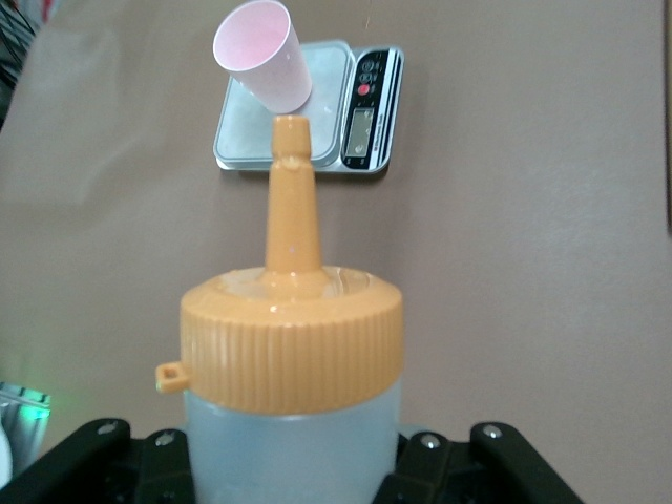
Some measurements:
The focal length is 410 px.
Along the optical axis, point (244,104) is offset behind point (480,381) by 11.0 cm.
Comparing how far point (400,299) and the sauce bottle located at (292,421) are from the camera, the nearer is the sauce bottle located at (292,421).
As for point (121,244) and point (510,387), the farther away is point (121,244).
